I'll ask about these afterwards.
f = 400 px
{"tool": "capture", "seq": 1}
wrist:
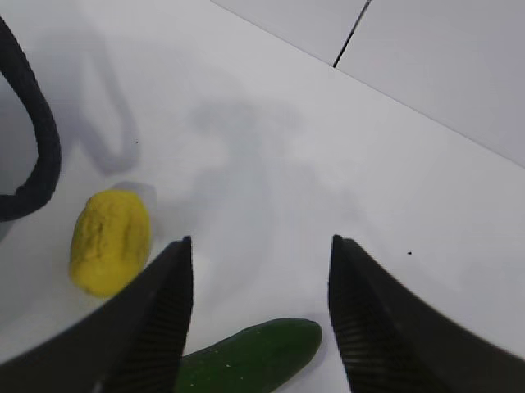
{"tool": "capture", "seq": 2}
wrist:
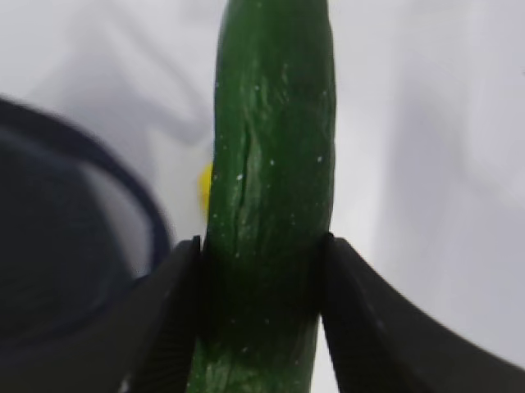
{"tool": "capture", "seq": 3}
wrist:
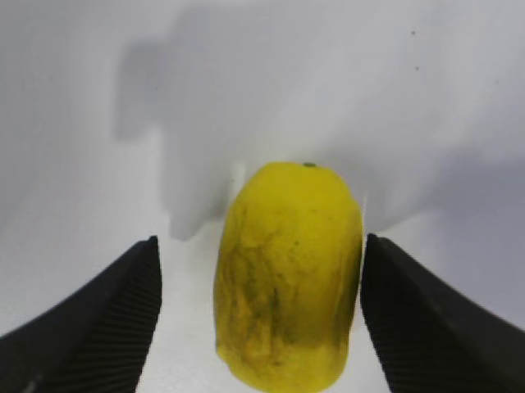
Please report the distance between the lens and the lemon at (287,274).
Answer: 100 mm
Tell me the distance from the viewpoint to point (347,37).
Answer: 141 mm
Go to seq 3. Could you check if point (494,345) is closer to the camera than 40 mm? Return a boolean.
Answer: false
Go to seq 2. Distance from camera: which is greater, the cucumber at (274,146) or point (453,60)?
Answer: point (453,60)
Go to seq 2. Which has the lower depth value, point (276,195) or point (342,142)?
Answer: point (276,195)
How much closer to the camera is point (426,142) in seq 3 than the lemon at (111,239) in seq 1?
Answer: 97 mm
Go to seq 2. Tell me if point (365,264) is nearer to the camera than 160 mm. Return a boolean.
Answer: true
